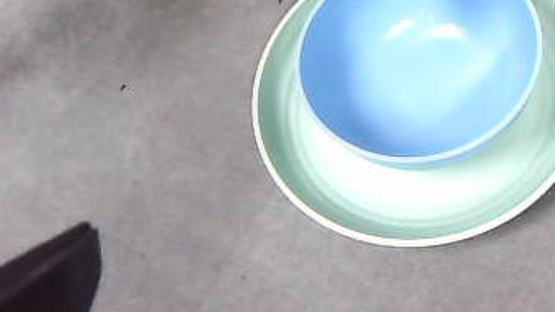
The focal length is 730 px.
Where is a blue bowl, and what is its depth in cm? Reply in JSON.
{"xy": [418, 62], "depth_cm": 46.3}
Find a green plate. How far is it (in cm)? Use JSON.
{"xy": [364, 200], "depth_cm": 42.5}
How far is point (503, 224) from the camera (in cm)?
40.3
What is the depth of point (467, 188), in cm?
41.6
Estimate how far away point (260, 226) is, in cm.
43.1
